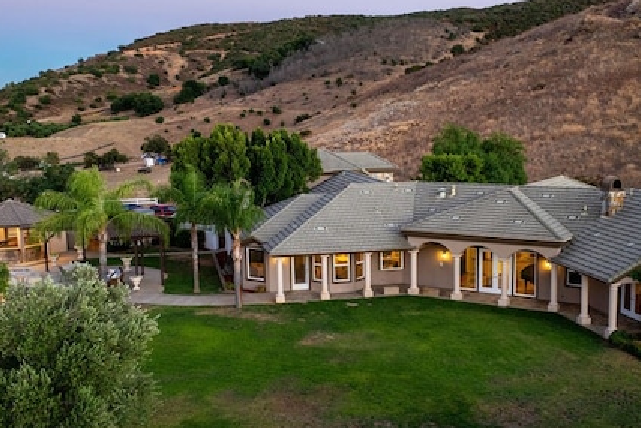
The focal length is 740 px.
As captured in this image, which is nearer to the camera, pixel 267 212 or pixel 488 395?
pixel 488 395

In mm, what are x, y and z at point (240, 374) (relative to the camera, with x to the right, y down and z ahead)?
(-2062, 4166, 19051)

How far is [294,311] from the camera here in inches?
1008

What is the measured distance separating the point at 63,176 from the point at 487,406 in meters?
34.8

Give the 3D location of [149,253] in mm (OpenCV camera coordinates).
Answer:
(-8893, 2034, 38372)

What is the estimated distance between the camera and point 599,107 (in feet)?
208

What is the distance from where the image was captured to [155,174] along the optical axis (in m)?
68.0

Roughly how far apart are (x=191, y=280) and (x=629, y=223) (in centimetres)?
1730

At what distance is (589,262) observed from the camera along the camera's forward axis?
2352 cm

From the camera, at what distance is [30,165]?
7346 centimetres

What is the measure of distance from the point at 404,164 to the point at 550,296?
33128mm

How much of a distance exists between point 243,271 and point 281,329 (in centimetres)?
679

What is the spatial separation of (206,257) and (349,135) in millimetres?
35329

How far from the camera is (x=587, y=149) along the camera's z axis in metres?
55.3

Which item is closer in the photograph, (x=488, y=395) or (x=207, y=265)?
(x=488, y=395)

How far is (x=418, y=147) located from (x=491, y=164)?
69.0 feet

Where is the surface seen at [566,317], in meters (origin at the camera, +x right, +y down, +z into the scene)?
(8.28, 3.49, 24.68)

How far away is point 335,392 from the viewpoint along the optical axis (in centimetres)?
1772

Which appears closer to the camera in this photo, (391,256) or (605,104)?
(391,256)

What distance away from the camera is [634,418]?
16197 mm

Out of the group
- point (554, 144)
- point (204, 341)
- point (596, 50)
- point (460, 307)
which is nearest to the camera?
point (204, 341)

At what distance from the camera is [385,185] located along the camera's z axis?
31313 millimetres

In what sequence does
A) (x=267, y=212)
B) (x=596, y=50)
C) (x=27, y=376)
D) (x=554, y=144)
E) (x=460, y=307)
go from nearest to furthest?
(x=27, y=376)
(x=460, y=307)
(x=267, y=212)
(x=554, y=144)
(x=596, y=50)
